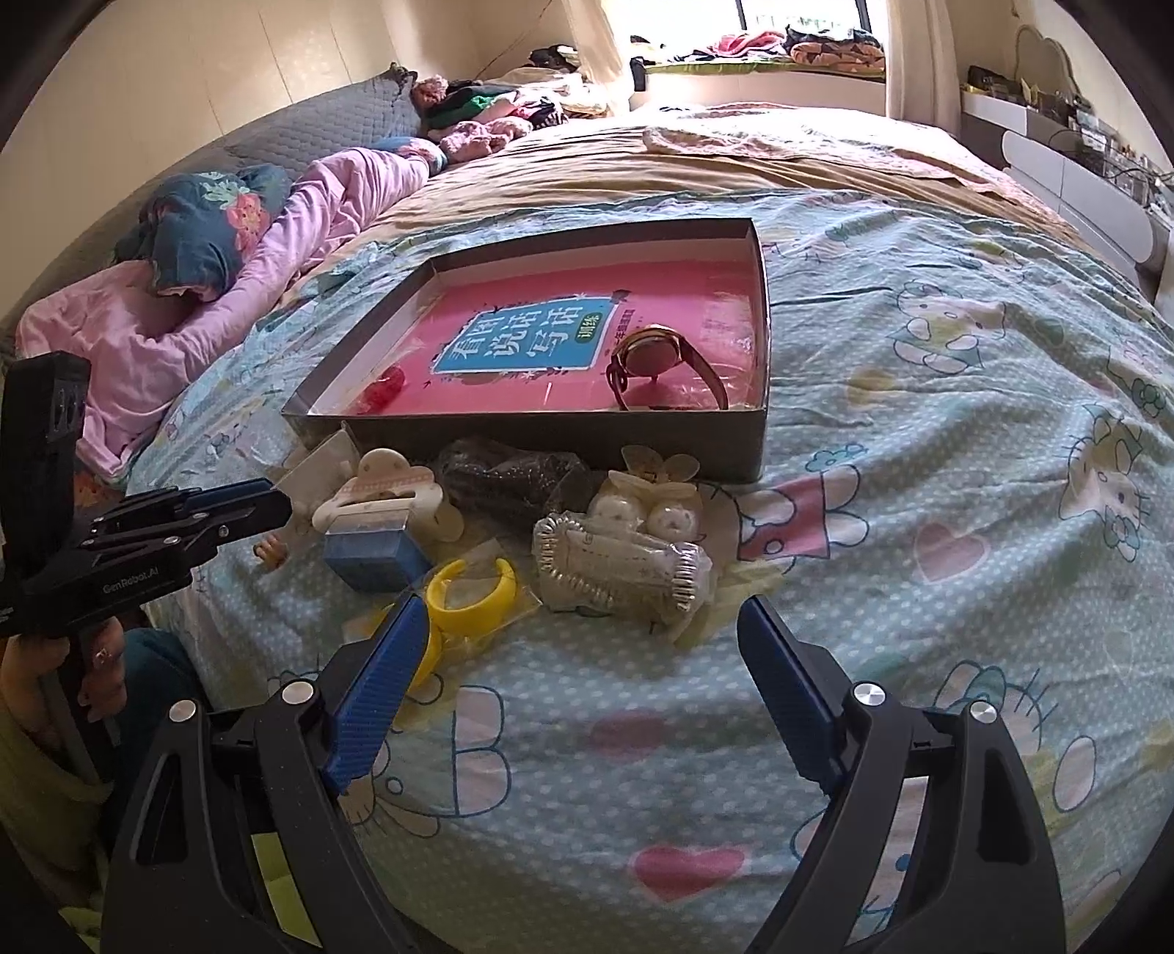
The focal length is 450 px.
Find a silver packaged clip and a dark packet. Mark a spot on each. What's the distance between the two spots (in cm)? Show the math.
Silver packaged clip: at (624, 569), depth ≈ 15.3 cm
Dark packet: at (514, 474), depth ≈ 18.5 cm
Difference across the image ≈ 5.4 cm
Depth difference = 18.5 - 15.3 = 3.2 cm
Total distance = √(difference across the image² + depth difference²) = √(5.4² + 3.2²) = 6.3 cm
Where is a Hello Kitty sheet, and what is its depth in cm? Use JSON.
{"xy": [954, 441], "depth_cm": 16.0}
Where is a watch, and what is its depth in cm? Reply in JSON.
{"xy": [661, 364], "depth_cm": 22.9}
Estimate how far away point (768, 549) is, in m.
0.16
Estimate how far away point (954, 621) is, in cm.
11.5
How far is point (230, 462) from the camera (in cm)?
30.9
